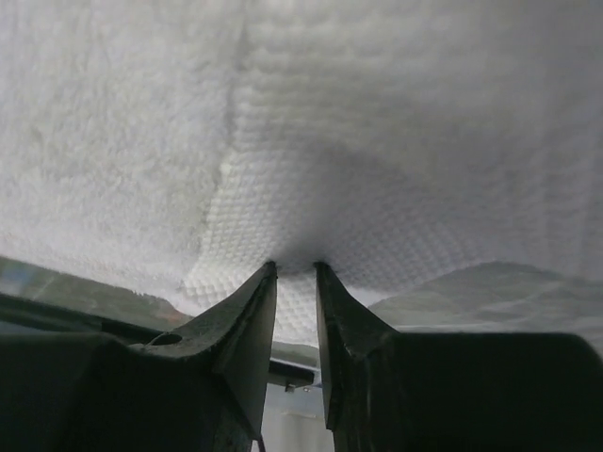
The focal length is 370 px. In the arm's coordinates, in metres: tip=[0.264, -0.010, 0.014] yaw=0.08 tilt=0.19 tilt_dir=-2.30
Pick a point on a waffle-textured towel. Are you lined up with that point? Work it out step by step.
Waffle-textured towel: at (400, 141)
Spot straight below the gripper: (296, 270)
Offset right in the picture ≈ 0.029 m
Offset up in the picture ≈ 0.070 m
Picture right, in the arm's axes = (cos(yaw), sin(yaw)) = (cos(0.08), sin(0.08)) = (0.997, 0.080)
Picture up, in the arm's axes = (-sin(yaw), cos(yaw)) = (-0.080, 0.997)
Move = offset right × picture right + offset up × picture up = 0.029 × (0.997, 0.080) + 0.070 × (-0.080, 0.997) = (0.023, 0.072) m
Goal = tip + move = (0.264, -0.010) + (0.023, 0.072) = (0.287, 0.062) m
Length of the move = √(0.023² + 0.072²) = 0.076 m
Lined up (within 0.02 m)? 0.076 ≥ 0.02, so no
